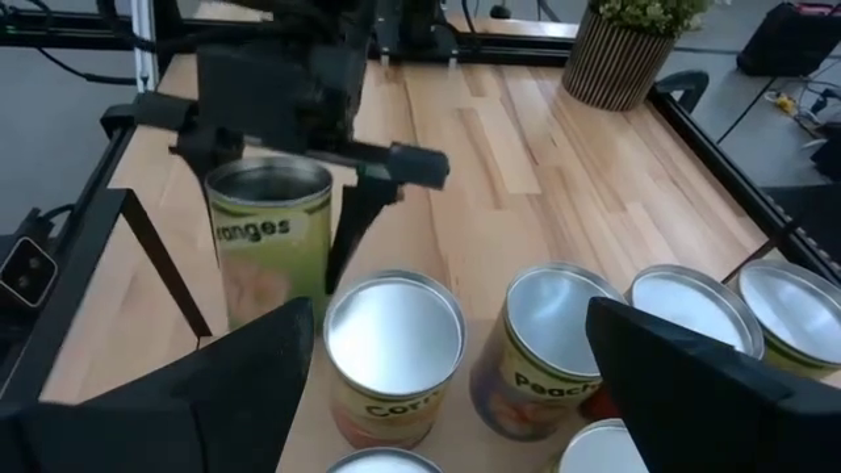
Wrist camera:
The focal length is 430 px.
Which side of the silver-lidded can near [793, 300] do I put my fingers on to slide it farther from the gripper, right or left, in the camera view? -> left
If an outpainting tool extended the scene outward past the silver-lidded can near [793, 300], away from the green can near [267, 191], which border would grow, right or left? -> right
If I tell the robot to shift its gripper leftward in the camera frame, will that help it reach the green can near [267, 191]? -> yes
